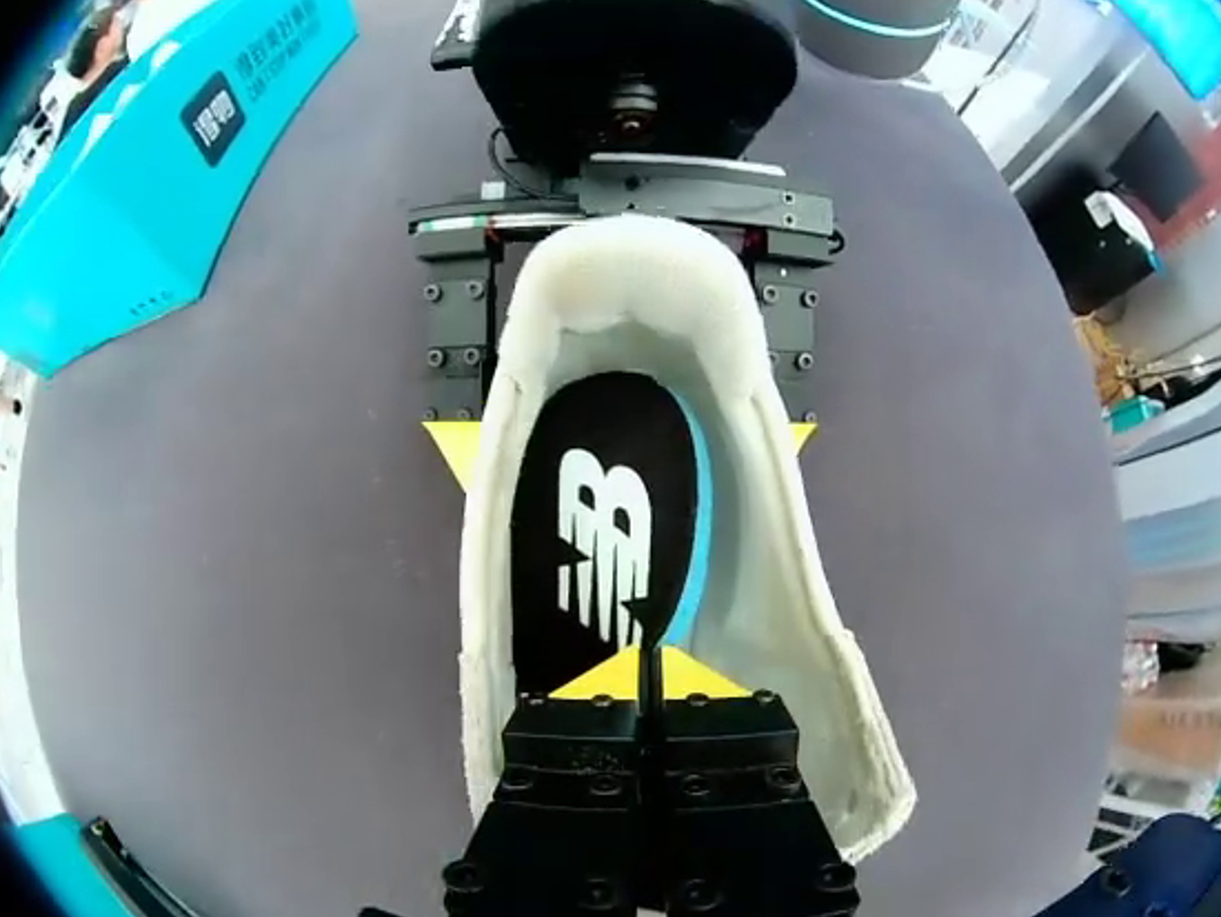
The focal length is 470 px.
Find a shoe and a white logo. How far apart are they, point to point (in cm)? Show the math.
Shoe: pixel (636, 434), depth ≈ 12.3 cm
White logo: pixel (596, 500), depth ≈ 12.1 cm
Gap across the image ≈ 2.0 cm
Depth gap = 12.3 − 12.1 = 0.2 cm
Total distance = √(gap across the image² + depth gap²) = √(2.0² + 0.2²) = 2.0 cm
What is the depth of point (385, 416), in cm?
17.5
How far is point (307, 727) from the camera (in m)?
0.139
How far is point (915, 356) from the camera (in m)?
0.221
